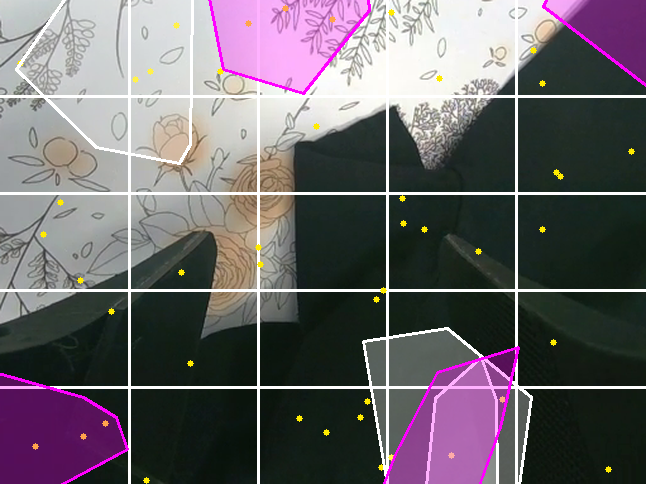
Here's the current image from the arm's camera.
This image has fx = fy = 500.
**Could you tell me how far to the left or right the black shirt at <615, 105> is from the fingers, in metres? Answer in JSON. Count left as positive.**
{"left_m": -0.138}

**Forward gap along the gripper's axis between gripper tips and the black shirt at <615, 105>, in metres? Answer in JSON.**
{"estimate_m": 0.097}

